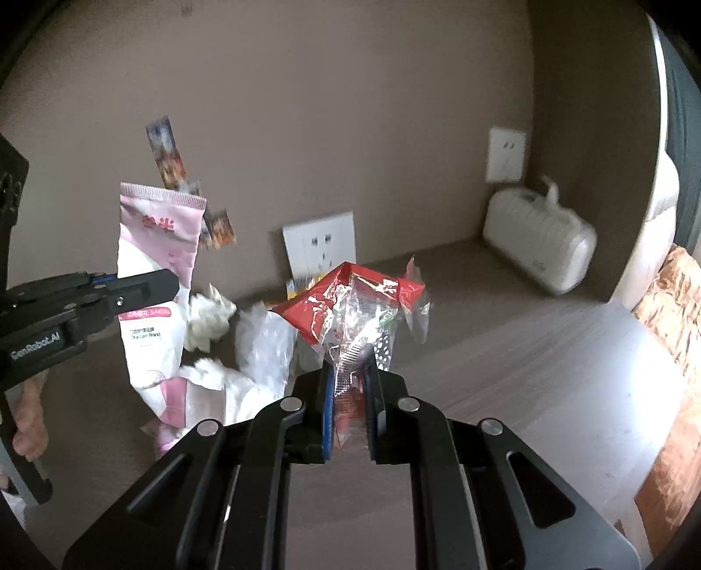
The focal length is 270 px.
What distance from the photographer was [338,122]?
0.807 feet

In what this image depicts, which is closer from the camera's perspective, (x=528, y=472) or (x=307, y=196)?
(x=528, y=472)

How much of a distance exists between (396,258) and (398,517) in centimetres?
31.9

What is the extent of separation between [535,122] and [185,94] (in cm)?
48.2

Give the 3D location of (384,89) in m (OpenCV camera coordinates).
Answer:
(0.038, -0.216, 0.234)

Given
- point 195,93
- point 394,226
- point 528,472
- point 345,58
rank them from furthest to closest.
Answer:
point 394,226 → point 345,58 → point 195,93 → point 528,472

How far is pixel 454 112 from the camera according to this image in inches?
10.57

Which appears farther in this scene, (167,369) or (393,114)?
(393,114)

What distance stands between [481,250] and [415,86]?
0.258 metres

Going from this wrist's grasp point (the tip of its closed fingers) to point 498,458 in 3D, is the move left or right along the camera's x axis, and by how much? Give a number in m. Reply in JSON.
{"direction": "right", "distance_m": 0.037}

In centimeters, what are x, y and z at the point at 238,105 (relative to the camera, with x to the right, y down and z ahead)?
(-10.9, -17.9, 20.3)

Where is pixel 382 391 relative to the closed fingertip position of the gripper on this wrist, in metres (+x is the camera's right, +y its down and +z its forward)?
(0.010, -0.002, -0.043)

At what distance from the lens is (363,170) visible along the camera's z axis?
11.39 inches

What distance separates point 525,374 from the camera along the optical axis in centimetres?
21.4

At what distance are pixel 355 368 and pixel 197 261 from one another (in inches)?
10.73

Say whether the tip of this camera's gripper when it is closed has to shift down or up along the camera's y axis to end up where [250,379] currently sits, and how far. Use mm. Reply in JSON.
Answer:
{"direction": "down", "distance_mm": 41}

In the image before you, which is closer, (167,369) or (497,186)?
(167,369)

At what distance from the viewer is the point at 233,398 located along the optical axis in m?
0.184

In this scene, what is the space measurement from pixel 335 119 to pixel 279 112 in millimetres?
60

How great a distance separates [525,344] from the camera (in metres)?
0.241

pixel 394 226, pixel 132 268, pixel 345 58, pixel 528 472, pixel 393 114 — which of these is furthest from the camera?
pixel 394 226

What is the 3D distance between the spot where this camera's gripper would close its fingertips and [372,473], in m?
0.112

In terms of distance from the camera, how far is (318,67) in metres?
0.202

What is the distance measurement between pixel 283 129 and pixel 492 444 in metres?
0.290

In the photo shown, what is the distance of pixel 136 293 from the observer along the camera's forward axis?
0.104 metres

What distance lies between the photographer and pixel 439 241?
1.275 ft

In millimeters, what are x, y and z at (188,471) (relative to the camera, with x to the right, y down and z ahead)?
(-39, 44, 45)
